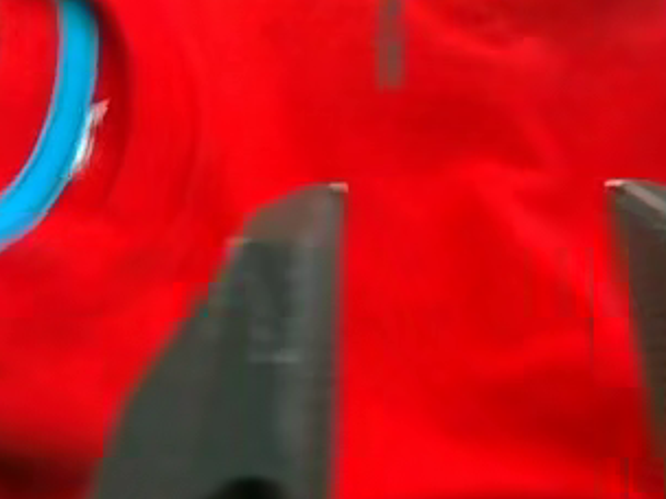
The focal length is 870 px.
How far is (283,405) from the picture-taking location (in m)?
0.063

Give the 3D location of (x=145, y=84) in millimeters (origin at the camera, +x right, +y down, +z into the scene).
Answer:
(-49, -44, 227)

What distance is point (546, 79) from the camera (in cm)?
26.0

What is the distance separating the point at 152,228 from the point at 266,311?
0.140 m

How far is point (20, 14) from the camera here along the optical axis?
0.238m

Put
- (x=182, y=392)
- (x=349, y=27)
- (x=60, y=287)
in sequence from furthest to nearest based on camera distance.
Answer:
(x=349, y=27)
(x=60, y=287)
(x=182, y=392)

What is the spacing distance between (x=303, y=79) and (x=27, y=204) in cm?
8.5

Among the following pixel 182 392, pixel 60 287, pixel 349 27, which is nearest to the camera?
pixel 182 392

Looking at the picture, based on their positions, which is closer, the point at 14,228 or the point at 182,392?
the point at 182,392

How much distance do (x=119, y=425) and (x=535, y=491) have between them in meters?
0.134

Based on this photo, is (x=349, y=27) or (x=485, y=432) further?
(x=349, y=27)

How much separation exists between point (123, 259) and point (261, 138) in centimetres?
5.4

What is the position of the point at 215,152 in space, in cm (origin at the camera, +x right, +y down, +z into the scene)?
(-3.0, -2.5, 22.2)

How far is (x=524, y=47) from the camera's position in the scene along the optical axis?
268 millimetres

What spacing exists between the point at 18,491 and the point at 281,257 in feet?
0.356

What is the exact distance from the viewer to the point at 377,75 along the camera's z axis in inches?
9.91

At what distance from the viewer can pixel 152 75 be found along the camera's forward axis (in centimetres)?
22.9

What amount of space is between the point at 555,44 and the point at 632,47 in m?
0.027

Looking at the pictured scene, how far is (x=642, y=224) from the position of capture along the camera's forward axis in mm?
86

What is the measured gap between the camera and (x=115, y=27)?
0.780 ft

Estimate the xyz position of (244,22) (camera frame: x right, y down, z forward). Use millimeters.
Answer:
(-27, -68, 256)

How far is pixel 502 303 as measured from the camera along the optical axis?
20.9 cm
